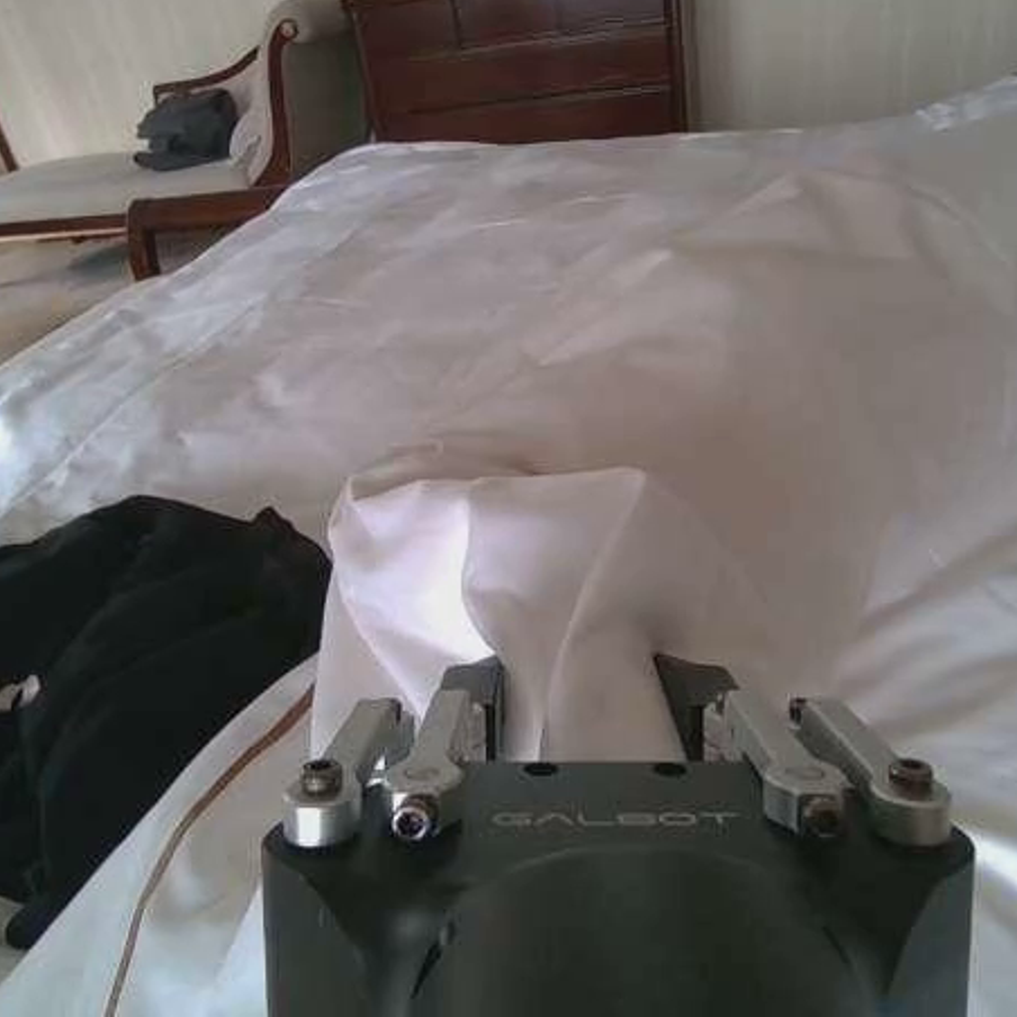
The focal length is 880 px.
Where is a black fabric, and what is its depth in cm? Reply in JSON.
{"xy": [187, 127], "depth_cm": 335.7}
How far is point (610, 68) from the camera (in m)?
2.950
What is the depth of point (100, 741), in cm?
44.1
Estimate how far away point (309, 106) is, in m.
3.158
